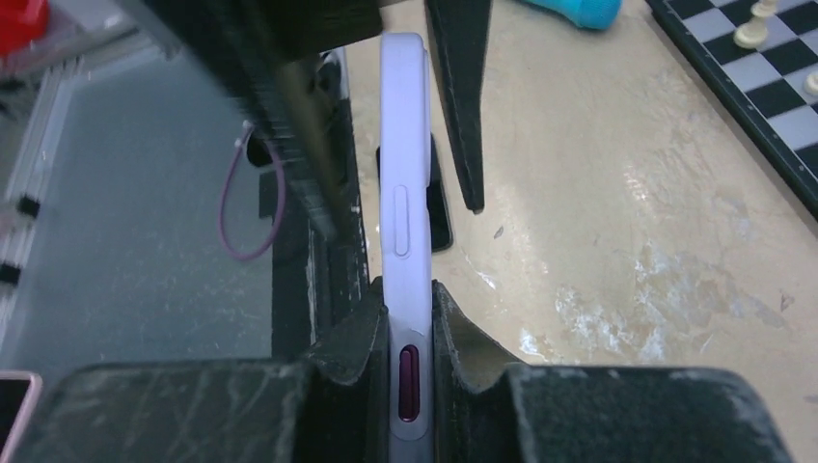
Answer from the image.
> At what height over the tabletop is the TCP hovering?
~24.8 cm
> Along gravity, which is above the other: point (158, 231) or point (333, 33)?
point (333, 33)
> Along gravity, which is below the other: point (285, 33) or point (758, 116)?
point (758, 116)
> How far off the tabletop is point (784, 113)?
~2.2 cm
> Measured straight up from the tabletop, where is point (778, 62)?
~2.3 cm
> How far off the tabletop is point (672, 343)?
~0.0 cm
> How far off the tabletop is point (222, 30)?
~32.8 cm
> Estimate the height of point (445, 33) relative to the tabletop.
~30.8 cm
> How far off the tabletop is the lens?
~38.8 cm
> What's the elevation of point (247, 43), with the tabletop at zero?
~32.3 cm
